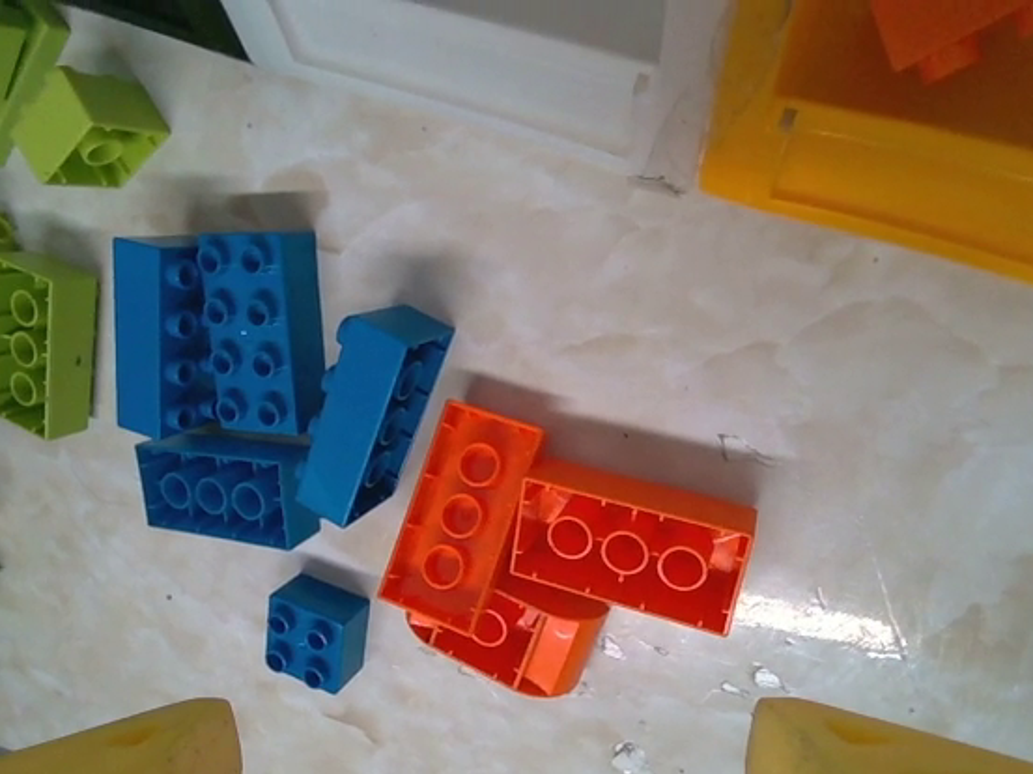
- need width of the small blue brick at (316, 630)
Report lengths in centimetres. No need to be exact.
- About 4 centimetres across.
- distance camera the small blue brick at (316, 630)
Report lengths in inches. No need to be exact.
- About 10 inches from the camera.
